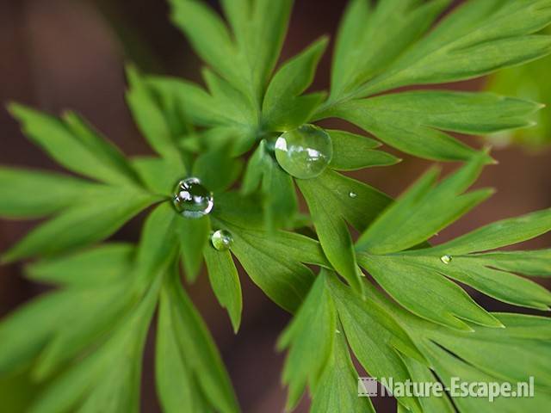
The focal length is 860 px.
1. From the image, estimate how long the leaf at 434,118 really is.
Approximately 0.019 metres
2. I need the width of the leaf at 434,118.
Approximately 0.006 metres
